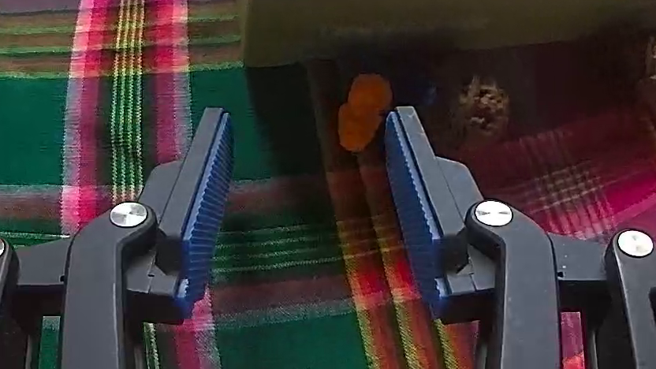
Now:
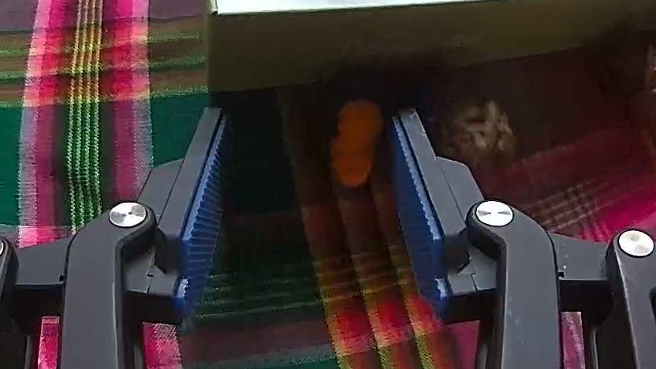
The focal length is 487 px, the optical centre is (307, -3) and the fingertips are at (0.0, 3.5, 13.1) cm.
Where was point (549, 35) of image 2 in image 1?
[555, 24]
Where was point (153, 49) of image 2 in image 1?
[192, 28]
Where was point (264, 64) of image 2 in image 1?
[296, 40]
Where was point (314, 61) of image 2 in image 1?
[339, 42]
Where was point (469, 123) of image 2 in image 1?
[478, 100]
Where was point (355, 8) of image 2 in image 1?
out of view
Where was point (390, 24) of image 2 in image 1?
[408, 9]
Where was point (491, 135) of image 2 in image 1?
[499, 112]
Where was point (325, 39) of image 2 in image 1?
[349, 22]
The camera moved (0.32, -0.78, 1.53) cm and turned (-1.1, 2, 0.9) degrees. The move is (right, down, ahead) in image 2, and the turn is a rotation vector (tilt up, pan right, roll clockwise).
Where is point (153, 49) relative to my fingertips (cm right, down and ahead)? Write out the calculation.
Same point in image 1: (192, 28)
Lens distortion: small
With the camera's turn undone = (192, 28) rotated by (1.1, -2, -0.9) degrees = (174, 21)
Parallax in y = 21 - 49 = -28 px
Pixels from centre = 21 - (-3) = 24 px
Depth = (focal length * move down - pixels from centre * move ahead) / parallax = (487 * (-0.78) - 24 * 1.53) / (-28) = (-379.86 - 36.72) / (-28) = -416.58 / (-28) = 14.9 cm
Right of the camera ≈ -4.9 cm
Down from the camera ≈ 1.7 cm
From the fingertips = (right, down, depth) - fingertips = (-4.9, 1.7, 14.9) - (0.0, 3.5, 13.1) = (-4.9, -1.8, 1.8) cm
Would the fingertips close on that exact spot? no
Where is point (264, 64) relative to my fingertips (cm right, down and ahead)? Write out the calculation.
Same point in image 1: (296, 40)
Lens distortion: small
With the camera's turn undone = (296, 40) rotated by (1.1, -2, -0.9) degrees = (280, 31)
Parallax in y = 31 - 64 = -33 px
Pixels from centre = 31 - (-3) = 34 px
Depth = (focal length * move down - pixels from centre * move ahead) / parallax = (487 * (-0.78) - 34 * 1.53) / (-33) = (-379.86 - 52.02) / (-33) = -431.88 / (-33) = 13.1 cm
Right of the camera = (x - centre x) * depth / focal length = (264 - 307) * 13.1 / 487 = -1.2 cm
Down from the camera = (y - centre y) * depth / focal length = (64 - (-3)) * 13.1 / 487 = 1.8 cm
From the fingertips = (right, down, depth) - fingertips = (-1.2, 1.8, 13.1) - (0.0, 3.5, 13.1) = (-1.2, -1.7, 0.0) cm
Would the fingertips close on that exact spot? maybe
